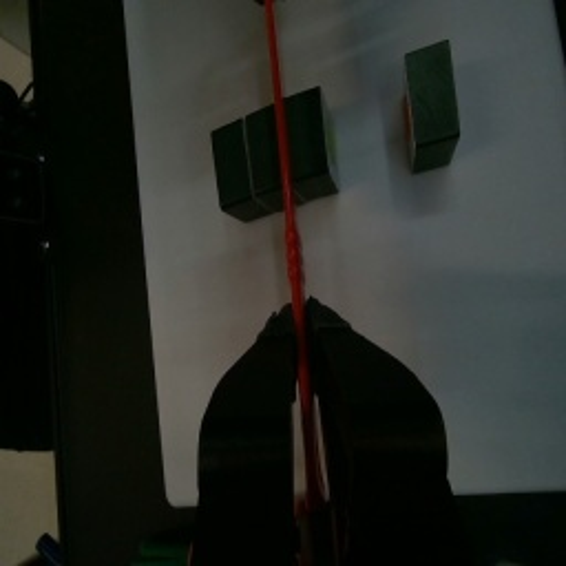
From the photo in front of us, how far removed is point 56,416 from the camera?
301mm

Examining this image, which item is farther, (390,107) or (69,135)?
(69,135)

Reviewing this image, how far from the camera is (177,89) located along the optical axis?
27.5 centimetres

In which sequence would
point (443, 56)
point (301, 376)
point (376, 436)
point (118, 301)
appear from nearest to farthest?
point (376, 436) < point (301, 376) < point (443, 56) < point (118, 301)

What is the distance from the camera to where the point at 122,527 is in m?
0.27

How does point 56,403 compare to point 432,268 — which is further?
point 56,403

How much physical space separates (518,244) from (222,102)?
0.21m

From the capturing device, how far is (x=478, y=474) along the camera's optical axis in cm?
19.5

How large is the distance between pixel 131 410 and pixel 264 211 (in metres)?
0.16

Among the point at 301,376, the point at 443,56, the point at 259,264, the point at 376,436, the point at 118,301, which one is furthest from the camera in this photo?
the point at 118,301

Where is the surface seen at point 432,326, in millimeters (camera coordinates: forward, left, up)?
(207, -88, -19)

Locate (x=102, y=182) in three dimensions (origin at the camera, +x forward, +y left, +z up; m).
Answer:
(0.296, 0.157, 0.065)

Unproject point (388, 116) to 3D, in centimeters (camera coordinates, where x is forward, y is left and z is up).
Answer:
(22.1, -6.6, 8.0)

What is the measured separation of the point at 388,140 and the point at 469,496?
16.6 centimetres

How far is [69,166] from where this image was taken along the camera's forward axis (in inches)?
12.18

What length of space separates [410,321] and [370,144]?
0.290 ft

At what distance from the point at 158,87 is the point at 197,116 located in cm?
4.5

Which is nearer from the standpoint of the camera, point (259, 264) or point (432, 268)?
point (432, 268)

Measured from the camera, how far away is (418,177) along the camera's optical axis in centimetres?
21.3

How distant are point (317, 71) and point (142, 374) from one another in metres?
0.21

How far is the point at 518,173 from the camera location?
0.20 meters

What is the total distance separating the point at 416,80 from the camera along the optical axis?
0.17 metres

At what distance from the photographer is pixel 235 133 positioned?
0.712 feet
